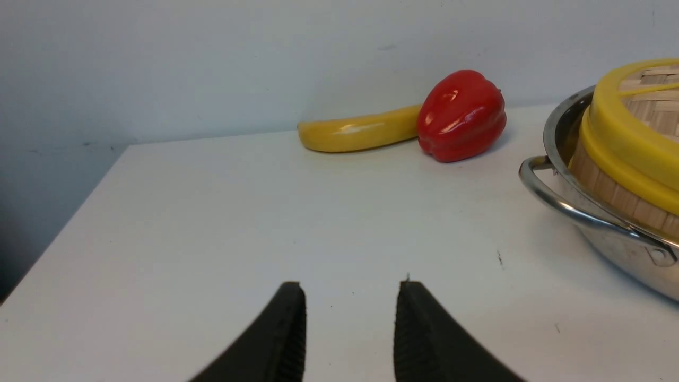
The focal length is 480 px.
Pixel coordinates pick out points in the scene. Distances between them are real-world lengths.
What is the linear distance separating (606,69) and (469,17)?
0.174 metres

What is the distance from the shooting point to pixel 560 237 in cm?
37.6

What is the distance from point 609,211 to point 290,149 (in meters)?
0.348

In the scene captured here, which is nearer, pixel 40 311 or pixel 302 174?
pixel 40 311

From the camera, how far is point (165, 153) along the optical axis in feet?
1.885

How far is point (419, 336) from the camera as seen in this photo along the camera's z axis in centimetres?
9.0

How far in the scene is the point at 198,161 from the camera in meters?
0.550

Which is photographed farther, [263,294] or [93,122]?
[93,122]

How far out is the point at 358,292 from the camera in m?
0.351

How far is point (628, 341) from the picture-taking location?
11.57 inches

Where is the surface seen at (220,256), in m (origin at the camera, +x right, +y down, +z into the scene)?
(-0.102, 0.050, 0.403)

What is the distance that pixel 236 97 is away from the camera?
575 millimetres

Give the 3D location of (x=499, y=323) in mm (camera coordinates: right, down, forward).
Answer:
(103, 83, 315)

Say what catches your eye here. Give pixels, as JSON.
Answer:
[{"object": "pot", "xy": [589, 212]}]

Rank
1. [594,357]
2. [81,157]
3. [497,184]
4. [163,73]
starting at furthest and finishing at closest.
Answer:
[81,157] → [163,73] → [497,184] → [594,357]

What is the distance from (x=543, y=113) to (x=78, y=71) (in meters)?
0.539

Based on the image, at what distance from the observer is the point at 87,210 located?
0.486 meters

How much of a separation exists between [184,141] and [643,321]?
50.6 centimetres
